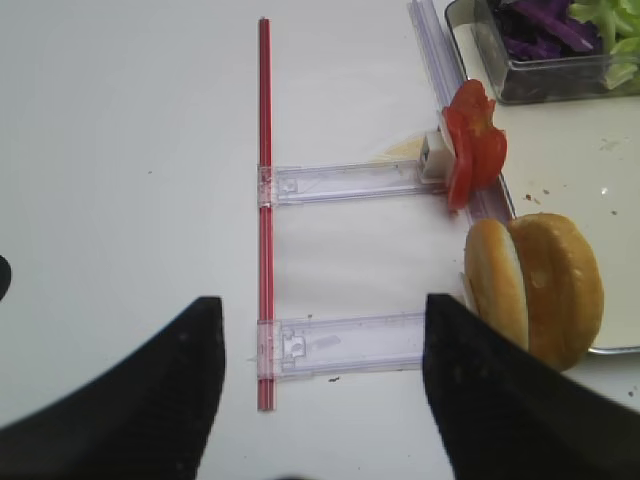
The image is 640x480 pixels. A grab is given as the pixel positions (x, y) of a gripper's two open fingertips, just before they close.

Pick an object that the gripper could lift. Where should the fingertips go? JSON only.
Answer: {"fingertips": [[413, 130], [517, 176]]}

